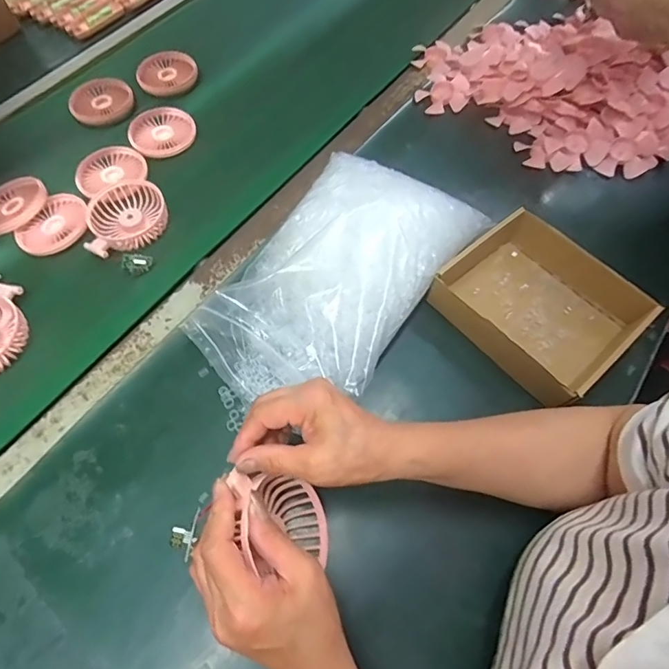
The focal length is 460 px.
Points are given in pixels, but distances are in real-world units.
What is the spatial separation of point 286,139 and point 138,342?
38.9cm

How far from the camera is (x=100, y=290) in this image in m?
0.488

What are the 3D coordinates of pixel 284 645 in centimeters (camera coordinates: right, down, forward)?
(-3.0, 17.9, 27.1)

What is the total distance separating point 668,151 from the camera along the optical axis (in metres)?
0.597

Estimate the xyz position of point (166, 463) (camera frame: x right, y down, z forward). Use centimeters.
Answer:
(-15.2, 11.5, 40.8)

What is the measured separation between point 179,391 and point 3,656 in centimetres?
23.3

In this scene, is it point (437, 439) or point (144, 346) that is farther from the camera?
point (144, 346)

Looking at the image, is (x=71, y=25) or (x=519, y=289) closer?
(x=519, y=289)

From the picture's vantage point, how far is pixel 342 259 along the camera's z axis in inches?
16.67

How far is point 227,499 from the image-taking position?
299 mm

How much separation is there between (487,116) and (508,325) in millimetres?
314

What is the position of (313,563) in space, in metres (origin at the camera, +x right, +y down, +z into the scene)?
(-0.014, 0.148, 0.303)

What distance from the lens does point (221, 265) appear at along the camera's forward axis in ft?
1.662

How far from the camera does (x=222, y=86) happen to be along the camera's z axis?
26.15 inches

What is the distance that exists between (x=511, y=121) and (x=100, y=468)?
0.646m

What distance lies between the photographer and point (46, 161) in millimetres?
618

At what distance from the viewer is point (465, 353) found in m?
0.471

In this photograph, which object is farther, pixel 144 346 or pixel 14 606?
pixel 144 346

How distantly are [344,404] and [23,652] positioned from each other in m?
0.311

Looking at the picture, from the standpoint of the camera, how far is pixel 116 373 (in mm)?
446

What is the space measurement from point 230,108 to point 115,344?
1.360 feet

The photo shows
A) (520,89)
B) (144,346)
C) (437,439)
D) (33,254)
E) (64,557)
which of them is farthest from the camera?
(520,89)

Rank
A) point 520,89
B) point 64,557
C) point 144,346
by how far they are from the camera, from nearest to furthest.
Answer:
point 64,557
point 144,346
point 520,89
